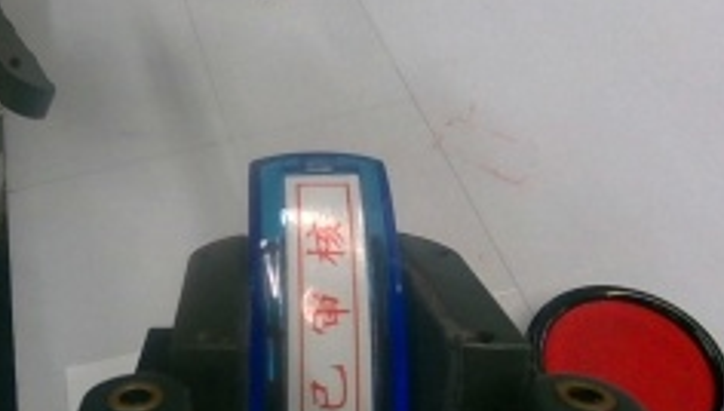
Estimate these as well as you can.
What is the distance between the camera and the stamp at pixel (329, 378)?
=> ~8 cm
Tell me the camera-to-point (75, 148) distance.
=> ~31 cm
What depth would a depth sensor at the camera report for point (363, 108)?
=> ~33 cm
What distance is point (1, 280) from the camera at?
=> ~31 cm
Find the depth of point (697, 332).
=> ~25 cm
